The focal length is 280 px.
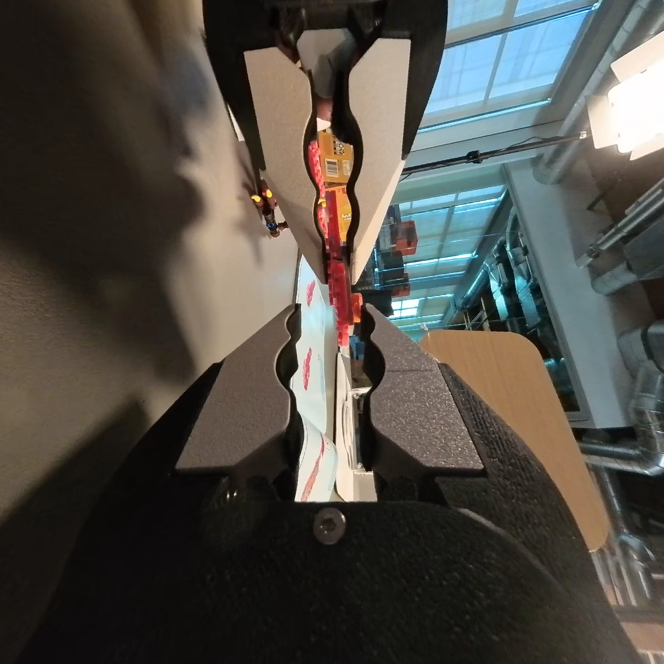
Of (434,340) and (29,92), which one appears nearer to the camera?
(29,92)

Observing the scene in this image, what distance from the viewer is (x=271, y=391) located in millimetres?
83

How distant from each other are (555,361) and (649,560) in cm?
190.6

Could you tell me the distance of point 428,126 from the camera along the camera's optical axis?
10.416ft

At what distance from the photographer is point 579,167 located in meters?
3.004

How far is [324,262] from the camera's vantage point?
0.151m

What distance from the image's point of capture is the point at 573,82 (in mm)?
2768

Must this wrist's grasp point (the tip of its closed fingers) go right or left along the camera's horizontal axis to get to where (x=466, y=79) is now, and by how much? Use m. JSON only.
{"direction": "right", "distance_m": 1.341}

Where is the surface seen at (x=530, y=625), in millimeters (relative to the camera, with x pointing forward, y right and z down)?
(39, 28, 41)

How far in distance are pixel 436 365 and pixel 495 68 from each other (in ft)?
13.124

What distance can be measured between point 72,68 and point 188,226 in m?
0.057

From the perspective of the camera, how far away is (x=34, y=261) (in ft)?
0.231

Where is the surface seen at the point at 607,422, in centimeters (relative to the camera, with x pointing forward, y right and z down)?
(231.4, 229.1, 75.4)

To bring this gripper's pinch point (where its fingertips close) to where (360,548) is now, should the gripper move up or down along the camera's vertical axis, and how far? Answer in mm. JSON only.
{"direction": "down", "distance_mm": 50}

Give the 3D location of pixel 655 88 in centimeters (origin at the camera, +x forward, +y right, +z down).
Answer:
(76.9, 89.4, -67.3)

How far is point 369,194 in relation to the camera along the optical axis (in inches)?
5.18

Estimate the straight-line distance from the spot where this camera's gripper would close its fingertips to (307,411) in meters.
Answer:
0.152

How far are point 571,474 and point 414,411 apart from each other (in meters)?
0.526

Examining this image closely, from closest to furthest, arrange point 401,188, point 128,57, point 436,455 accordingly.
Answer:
point 436,455, point 128,57, point 401,188

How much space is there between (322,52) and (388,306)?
404.8 cm

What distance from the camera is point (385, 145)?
0.124 m

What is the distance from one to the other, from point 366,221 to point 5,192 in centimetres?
12.0

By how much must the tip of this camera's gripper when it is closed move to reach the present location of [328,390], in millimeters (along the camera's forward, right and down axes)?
(247, -4, 98)

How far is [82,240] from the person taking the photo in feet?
0.271

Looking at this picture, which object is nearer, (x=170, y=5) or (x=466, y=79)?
(x=170, y=5)

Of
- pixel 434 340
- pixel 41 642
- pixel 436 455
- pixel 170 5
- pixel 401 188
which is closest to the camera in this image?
pixel 41 642
